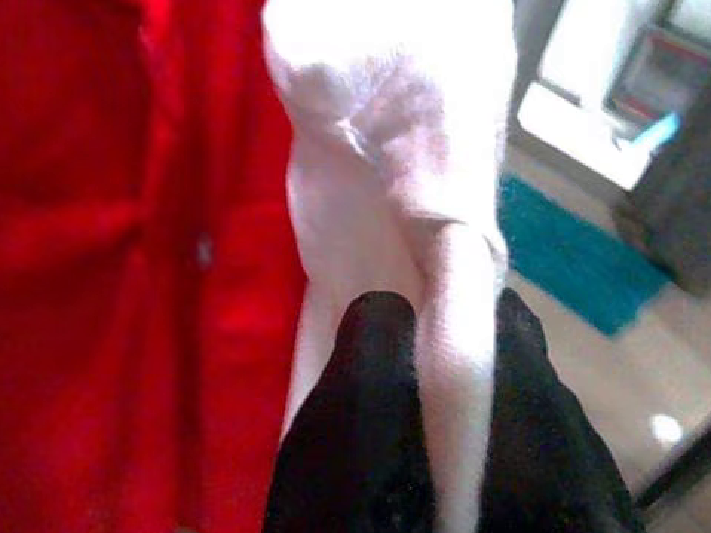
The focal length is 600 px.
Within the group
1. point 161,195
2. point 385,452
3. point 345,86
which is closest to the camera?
point 385,452

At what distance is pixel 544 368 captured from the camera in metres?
0.066

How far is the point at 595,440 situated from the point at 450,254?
0.082 ft

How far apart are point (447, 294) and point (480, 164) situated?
0.049ft

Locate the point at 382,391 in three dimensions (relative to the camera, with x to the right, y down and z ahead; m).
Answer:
(0.003, 0.013, 0.064)

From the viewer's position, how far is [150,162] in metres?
0.255

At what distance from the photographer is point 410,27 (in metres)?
0.079

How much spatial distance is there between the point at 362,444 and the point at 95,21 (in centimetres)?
19.5

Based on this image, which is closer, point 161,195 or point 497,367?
point 497,367

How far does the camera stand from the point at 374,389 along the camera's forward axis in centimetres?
6.4

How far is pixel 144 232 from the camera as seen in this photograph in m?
0.281

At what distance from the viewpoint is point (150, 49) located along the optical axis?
0.705ft

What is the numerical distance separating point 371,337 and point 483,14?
1.70 inches

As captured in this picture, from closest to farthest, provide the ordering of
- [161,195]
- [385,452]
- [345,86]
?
[385,452]
[345,86]
[161,195]

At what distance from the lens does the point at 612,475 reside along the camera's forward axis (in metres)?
0.061

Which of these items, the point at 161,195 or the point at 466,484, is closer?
the point at 466,484

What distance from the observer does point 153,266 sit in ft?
0.988

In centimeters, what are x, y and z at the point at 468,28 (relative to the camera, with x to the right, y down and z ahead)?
(1.4, -2.9, 7.3)

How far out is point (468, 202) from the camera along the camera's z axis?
66 millimetres

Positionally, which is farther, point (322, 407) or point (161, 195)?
point (161, 195)

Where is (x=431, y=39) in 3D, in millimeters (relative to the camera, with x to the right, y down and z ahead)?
(10, -29, 75)
